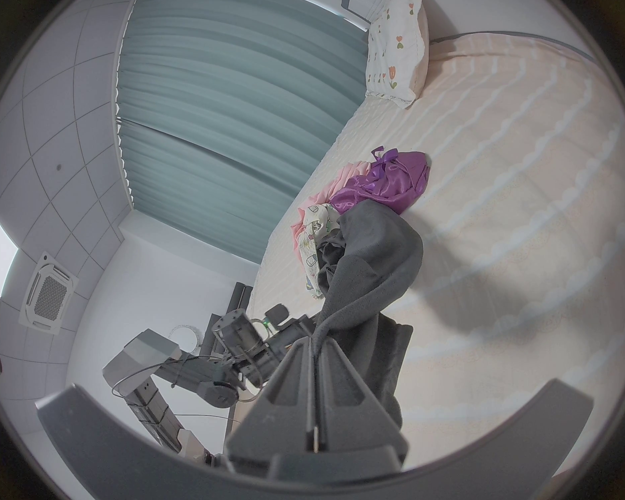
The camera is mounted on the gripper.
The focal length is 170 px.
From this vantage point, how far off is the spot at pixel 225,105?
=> The spot at pixel 225,105 sits about 115 cm away.
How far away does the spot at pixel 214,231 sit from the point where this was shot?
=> It's roughly 254 cm from the lens.
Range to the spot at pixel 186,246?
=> It's 254 cm away.
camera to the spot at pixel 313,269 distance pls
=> That's 44 cm.
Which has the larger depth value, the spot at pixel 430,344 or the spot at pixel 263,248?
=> Farther: the spot at pixel 263,248
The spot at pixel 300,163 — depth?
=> Maybe 159 cm.
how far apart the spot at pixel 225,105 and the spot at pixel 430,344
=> It's about 192 cm.
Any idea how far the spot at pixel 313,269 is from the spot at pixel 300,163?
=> Close to 147 cm.
